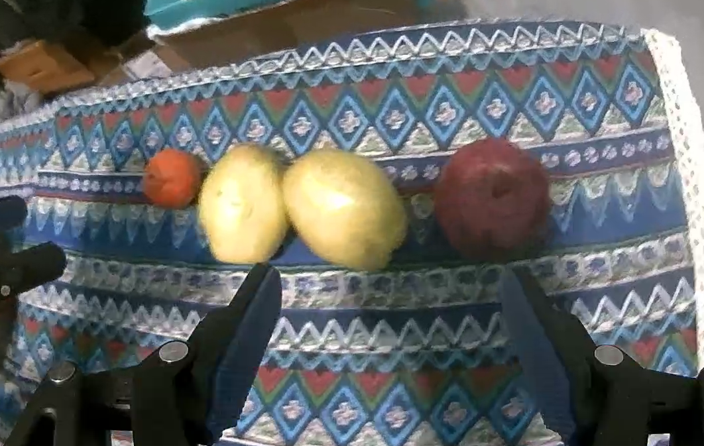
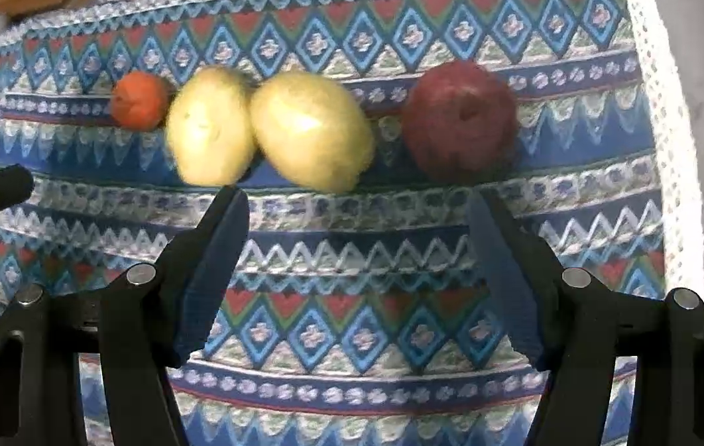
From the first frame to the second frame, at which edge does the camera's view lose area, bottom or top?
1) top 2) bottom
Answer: 1
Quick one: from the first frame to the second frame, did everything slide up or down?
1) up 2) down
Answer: 1
